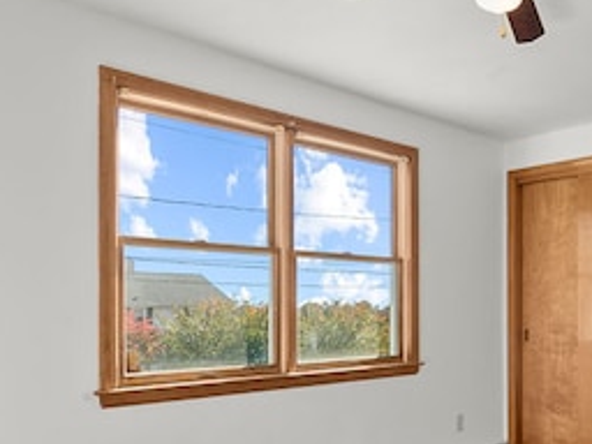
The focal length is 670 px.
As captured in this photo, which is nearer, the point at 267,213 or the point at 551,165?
the point at 267,213

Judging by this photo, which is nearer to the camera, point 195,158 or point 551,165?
point 195,158

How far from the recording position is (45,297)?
10.2ft

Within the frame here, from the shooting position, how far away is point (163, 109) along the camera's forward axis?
359cm

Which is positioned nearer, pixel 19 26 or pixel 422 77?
pixel 19 26

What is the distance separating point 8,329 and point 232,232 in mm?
1114

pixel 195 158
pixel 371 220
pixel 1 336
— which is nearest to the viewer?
pixel 1 336

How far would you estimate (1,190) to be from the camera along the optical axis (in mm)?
3079

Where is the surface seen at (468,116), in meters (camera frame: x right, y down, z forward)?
(1.15, -0.70, 4.48)

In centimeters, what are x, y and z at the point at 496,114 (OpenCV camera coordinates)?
(132, -71, 438)

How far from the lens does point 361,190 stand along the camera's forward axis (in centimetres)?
431

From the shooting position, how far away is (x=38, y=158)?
10.4 feet

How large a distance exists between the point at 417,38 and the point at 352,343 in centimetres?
184

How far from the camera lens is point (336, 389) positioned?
3.90m

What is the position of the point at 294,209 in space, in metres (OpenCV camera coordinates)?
(0.02, -0.06, 3.94)

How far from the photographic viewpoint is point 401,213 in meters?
4.44

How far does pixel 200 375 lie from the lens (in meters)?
3.50

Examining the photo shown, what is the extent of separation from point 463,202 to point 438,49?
5.26 feet

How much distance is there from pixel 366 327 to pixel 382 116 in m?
1.32

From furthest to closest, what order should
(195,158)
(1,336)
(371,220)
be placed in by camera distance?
(371,220), (195,158), (1,336)

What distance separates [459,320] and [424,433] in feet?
2.77

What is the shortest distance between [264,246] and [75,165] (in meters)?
0.97

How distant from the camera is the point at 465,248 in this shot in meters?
4.71
